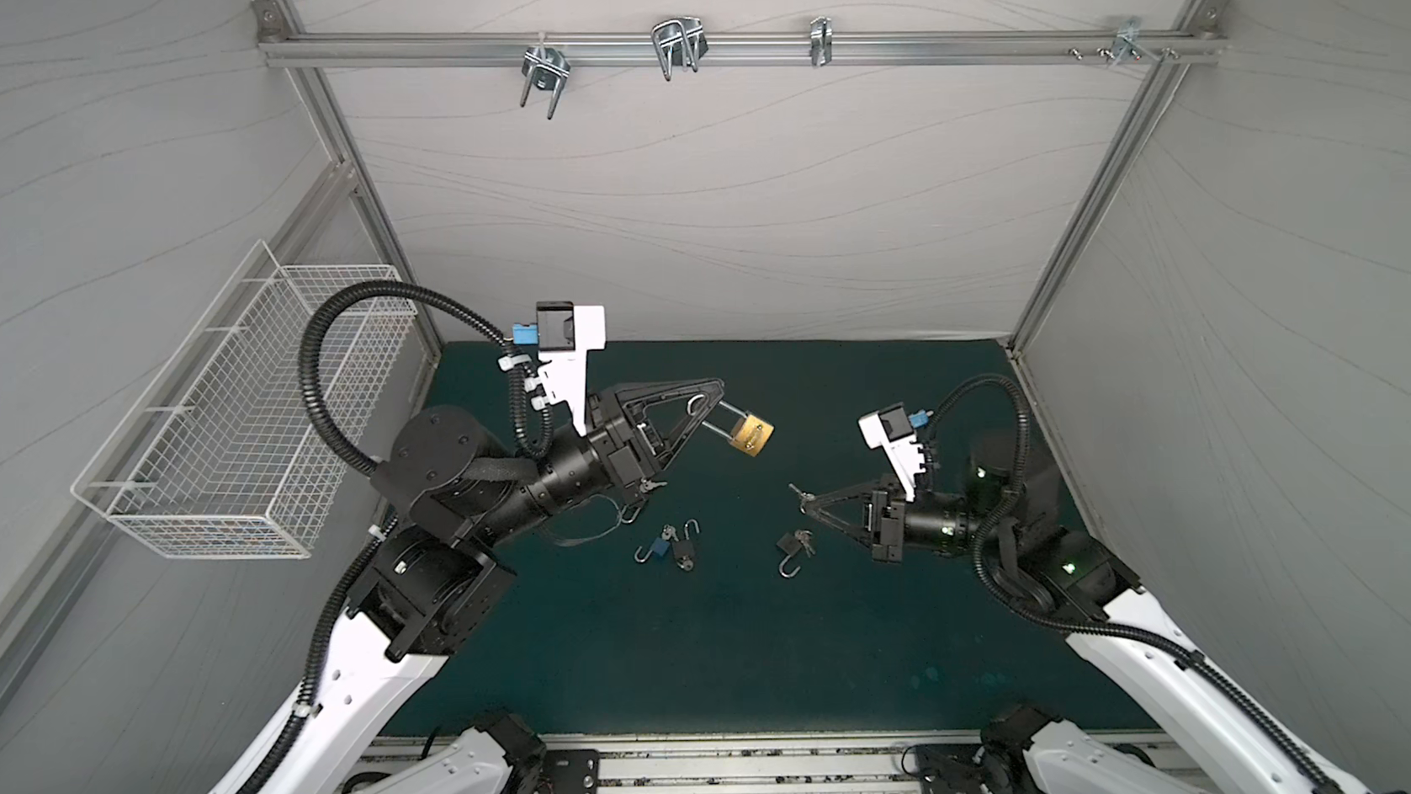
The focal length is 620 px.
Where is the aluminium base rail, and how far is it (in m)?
(806, 780), 0.770 m
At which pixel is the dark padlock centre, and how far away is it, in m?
(685, 559), 0.942 m
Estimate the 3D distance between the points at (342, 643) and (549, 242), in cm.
80.3
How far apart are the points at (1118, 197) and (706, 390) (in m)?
0.909
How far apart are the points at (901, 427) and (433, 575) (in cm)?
42.6
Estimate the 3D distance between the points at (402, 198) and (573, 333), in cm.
78.5
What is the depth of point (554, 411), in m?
0.443
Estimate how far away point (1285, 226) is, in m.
0.727
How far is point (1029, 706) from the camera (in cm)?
69.0
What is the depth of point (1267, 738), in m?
0.426
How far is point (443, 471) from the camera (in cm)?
36.5
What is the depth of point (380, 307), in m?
0.741
